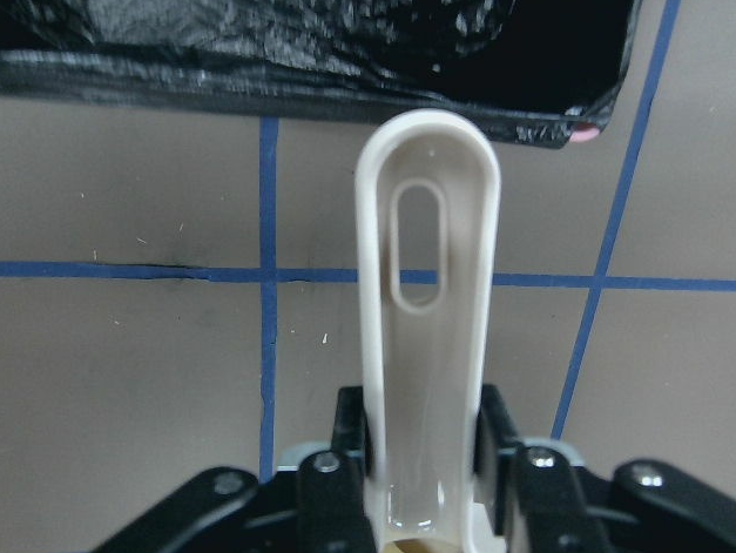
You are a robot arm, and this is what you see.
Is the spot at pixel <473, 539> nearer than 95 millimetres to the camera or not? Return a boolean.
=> false
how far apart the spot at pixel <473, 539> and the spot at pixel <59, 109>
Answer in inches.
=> 11.7 inches
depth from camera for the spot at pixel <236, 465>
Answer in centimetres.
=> 41.7 centimetres
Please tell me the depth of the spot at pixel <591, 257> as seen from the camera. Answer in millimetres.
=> 390 millimetres
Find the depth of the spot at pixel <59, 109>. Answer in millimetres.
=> 302 millimetres
